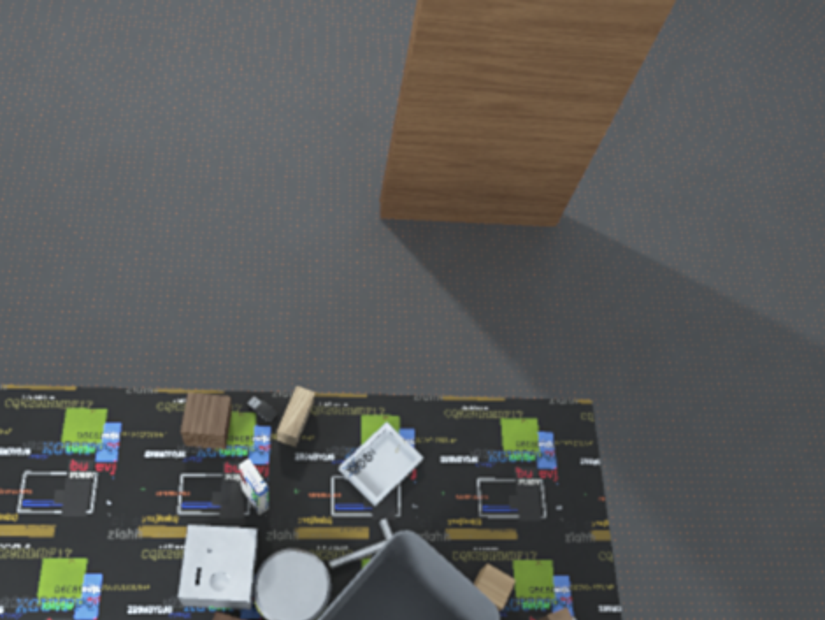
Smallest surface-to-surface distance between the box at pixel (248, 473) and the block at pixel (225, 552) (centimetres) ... 3.0 cm
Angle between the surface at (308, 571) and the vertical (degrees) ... 90°
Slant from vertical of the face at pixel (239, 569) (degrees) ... 89°
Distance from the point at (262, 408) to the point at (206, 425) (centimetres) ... 8.5 cm
